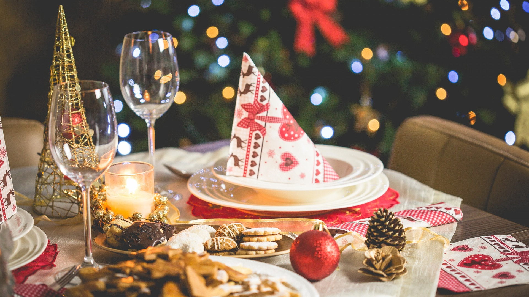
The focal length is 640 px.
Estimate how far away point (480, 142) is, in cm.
112.1
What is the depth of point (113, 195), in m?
0.82
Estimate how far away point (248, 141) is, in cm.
88.0
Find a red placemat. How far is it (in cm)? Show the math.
Location: (327, 217)
Edges: (192, 213), (398, 202)
Size in the image = sqrt((398 - 192)**2 + (213 - 202)**2) = 206 px
Real size ~ 28.3 cm
Depth = focal length * real size / size in the image = 640 * 28.3 / 206 = 87.9 cm
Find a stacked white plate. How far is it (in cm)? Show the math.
Location: (297, 195)
Edges: (193, 194), (387, 179)
Size in the image = sqrt((387 - 193)**2 + (194 - 179)**2) = 195 px
Real size ~ 26.8 cm
Depth = focal length * real size / size in the image = 640 * 26.8 / 195 = 88.0 cm
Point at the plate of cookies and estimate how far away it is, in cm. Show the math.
Location: (193, 239)
Edges: (97, 236), (290, 242)
Size in the image = sqrt((290 - 97)**2 + (242 - 236)**2) = 193 px
Real size ~ 22.1 cm
Depth = focal length * real size / size in the image = 640 * 22.1 / 193 = 73.3 cm
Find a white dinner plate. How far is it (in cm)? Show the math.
Location: (271, 203)
Edges: (189, 189), (384, 192)
Size in the image = sqrt((384 - 189)**2 + (192 - 189)**2) = 195 px
Real size ~ 27.1 cm
Depth = focal length * real size / size in the image = 640 * 27.1 / 195 = 88.9 cm
